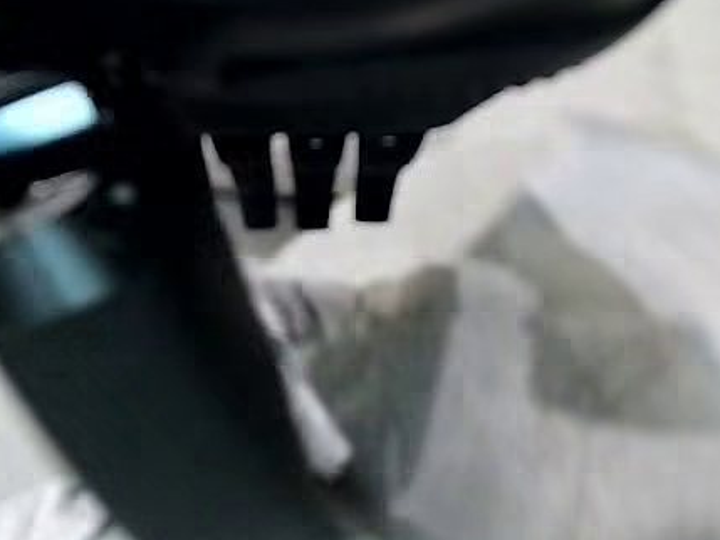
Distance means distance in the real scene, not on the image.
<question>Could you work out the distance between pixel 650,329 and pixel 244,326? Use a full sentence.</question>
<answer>The distance from pixel 650,329 to pixel 244,326 is 5.1in.</answer>
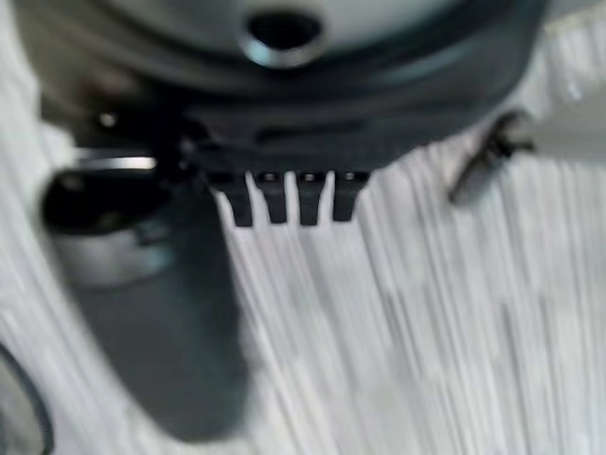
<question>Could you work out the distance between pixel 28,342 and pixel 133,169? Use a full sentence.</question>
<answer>The distance from pixel 28,342 to pixel 133,169 is 35.4in.</answer>
